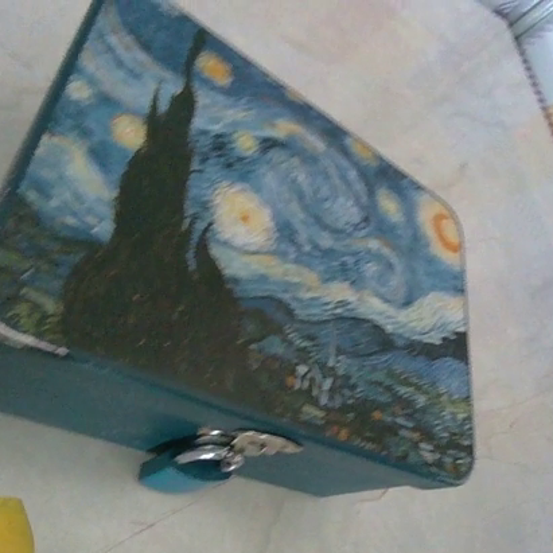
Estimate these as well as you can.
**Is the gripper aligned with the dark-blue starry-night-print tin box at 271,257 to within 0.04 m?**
Yes

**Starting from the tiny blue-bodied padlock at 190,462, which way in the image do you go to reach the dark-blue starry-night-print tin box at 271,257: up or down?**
up

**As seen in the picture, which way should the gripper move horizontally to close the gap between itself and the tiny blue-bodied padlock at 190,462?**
left

